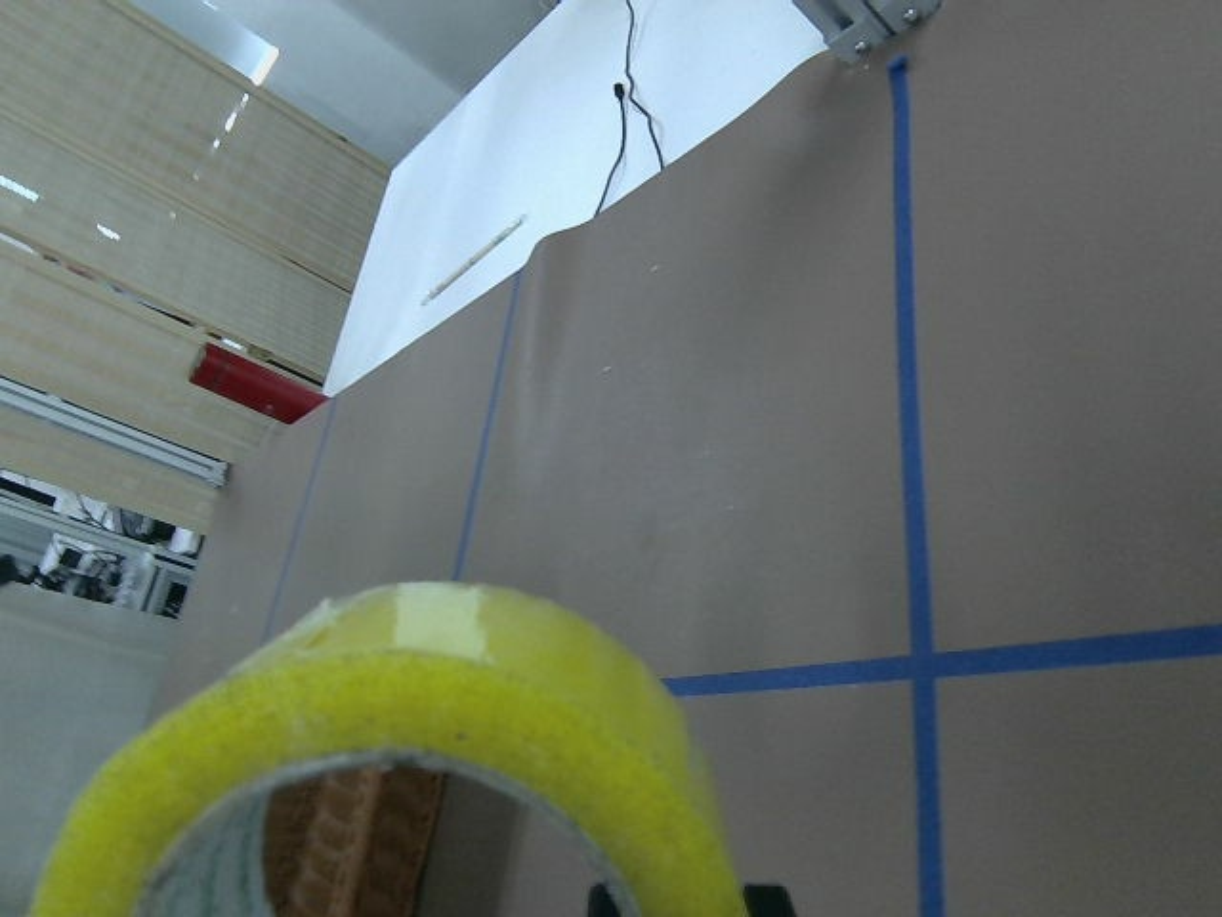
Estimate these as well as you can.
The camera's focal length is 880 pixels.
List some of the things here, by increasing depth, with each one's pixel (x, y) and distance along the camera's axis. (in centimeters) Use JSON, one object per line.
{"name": "bamboo blind", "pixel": [65, 335], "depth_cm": 165.7}
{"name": "bamboo blind", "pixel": [31, 446], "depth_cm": 168.6}
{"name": "bamboo blind", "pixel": [84, 213], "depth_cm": 180.6}

